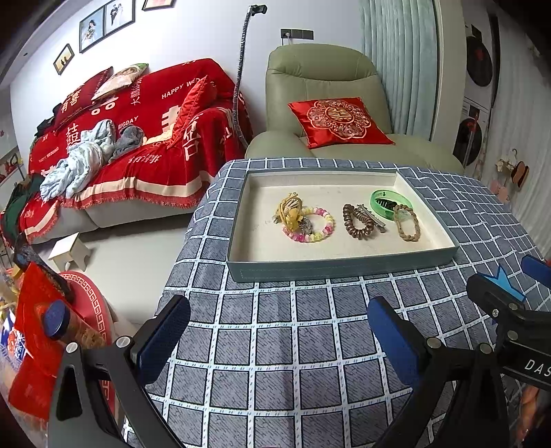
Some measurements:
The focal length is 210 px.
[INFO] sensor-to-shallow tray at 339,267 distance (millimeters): 213
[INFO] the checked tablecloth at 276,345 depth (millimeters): 176
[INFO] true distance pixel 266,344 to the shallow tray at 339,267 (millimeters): 106
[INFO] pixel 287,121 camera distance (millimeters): 1031
